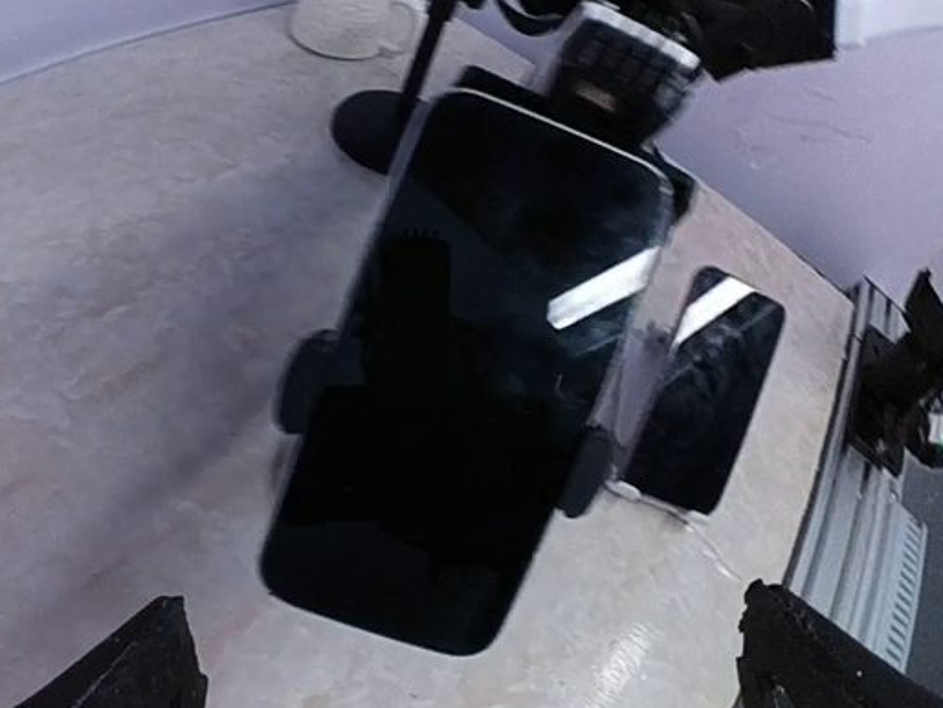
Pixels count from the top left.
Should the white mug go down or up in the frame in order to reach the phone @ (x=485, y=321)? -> down
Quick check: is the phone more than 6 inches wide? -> no
